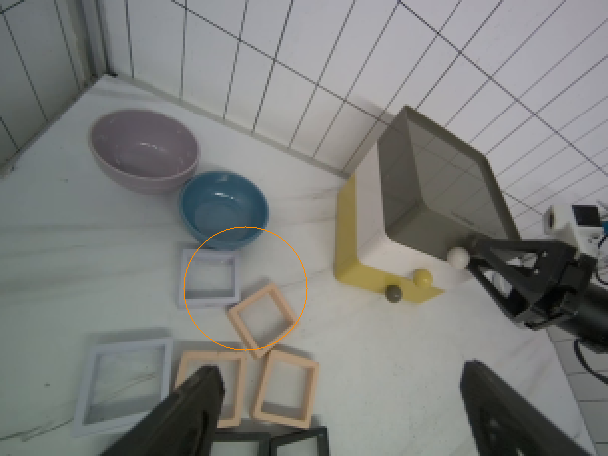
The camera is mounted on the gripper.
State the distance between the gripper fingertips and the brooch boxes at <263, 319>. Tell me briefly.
My estimate: 28 centimeters.

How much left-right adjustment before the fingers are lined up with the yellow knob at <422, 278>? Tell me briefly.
13 centimeters right.

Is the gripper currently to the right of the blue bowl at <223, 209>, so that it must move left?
Yes

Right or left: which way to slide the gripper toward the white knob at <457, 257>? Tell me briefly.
right

